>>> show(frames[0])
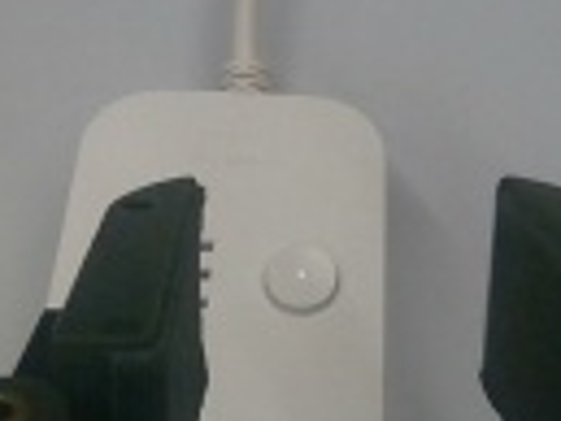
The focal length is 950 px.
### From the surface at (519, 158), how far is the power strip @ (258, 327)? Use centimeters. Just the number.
9.5

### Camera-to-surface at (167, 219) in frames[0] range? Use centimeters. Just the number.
9.4

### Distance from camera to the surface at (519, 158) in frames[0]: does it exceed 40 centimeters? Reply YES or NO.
NO

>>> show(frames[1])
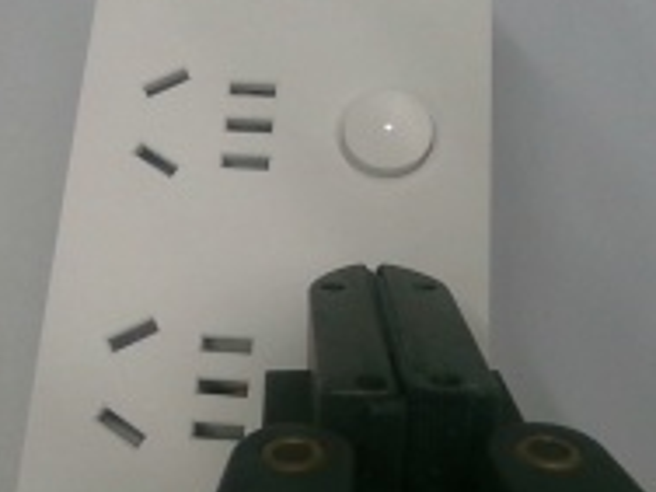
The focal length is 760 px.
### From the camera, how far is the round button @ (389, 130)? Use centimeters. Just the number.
12.2

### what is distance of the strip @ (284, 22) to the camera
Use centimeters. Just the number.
12.9

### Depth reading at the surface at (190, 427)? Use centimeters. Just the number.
10.8

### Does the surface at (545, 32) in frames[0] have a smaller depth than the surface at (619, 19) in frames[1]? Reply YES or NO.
NO

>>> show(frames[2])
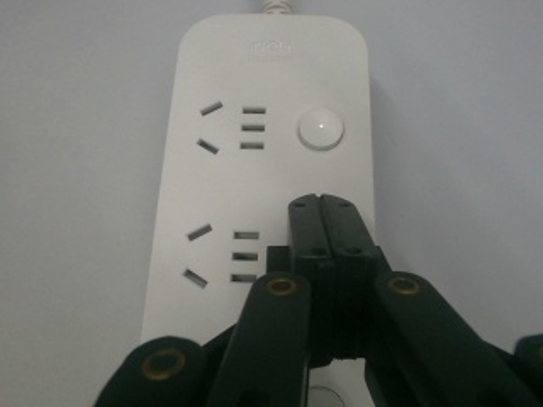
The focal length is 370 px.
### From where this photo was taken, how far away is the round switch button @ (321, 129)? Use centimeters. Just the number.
12.0

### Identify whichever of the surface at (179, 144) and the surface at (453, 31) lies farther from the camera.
surface at (453, 31)

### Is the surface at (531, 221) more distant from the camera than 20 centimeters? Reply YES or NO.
NO

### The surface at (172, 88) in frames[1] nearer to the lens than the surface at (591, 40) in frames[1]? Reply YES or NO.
YES

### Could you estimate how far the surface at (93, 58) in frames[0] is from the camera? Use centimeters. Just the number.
26.1

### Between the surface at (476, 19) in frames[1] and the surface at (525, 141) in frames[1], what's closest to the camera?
surface at (476, 19) in frames[1]

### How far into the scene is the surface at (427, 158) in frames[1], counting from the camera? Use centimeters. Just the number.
12.2

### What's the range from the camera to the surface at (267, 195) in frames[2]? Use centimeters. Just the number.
11.5

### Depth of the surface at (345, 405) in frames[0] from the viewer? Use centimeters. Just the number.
17.7

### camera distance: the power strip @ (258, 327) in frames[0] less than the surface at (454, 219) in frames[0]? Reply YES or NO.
YES

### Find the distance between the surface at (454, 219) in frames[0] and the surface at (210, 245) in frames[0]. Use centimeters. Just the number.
7.0

